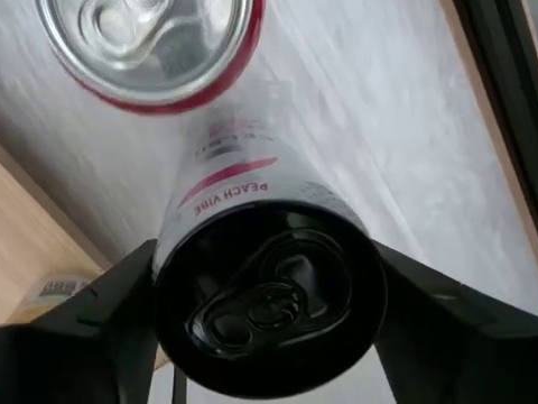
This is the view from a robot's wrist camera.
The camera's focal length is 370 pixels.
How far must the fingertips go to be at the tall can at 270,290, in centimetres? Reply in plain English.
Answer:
The distance from the fingertips to the tall can at 270,290 is 3.0 centimetres.
